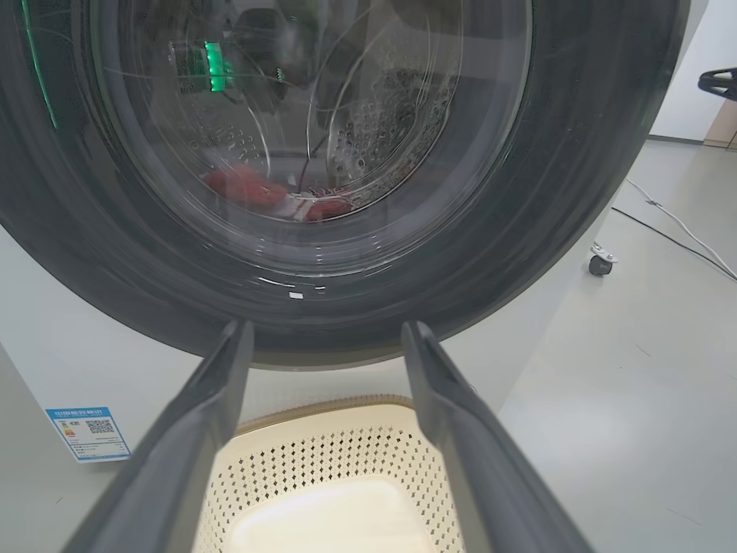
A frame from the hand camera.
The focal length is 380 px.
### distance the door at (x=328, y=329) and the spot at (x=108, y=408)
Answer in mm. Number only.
248

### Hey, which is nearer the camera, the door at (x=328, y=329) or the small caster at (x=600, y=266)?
door

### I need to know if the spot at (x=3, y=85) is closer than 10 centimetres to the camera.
Nope.

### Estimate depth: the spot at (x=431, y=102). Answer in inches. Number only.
12

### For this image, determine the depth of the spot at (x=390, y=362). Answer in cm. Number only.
41

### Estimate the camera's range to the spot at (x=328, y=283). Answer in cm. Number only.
32

